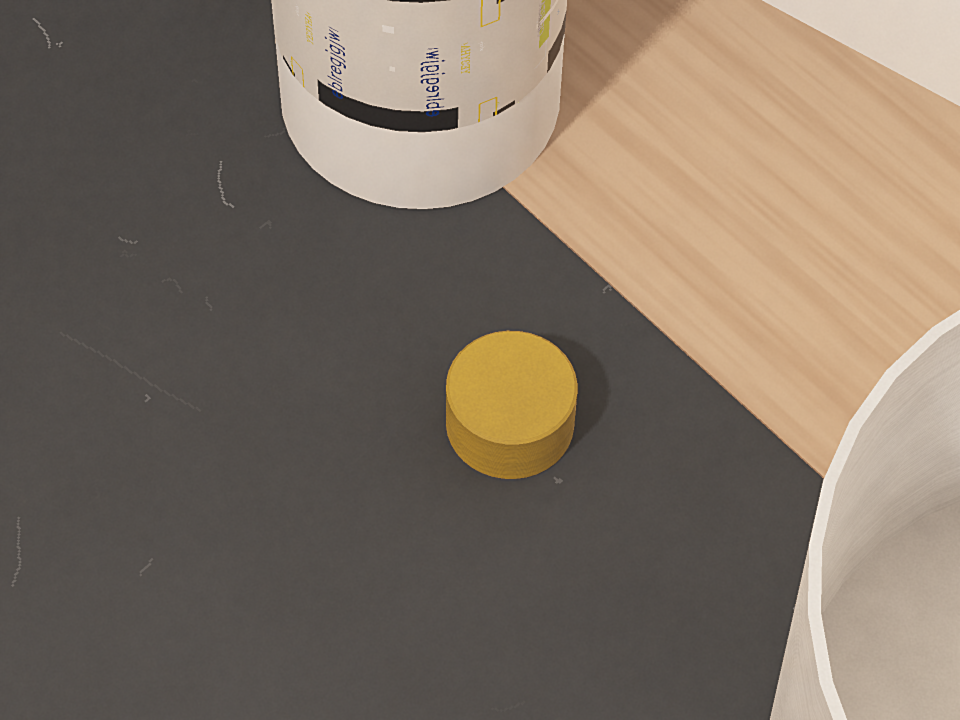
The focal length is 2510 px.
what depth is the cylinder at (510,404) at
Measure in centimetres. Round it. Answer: About 71 cm
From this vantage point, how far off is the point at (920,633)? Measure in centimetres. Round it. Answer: About 69 cm
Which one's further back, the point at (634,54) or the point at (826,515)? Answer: The point at (634,54)
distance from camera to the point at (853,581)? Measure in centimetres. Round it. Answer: About 70 cm
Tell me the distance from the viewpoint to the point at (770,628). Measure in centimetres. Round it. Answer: About 70 cm
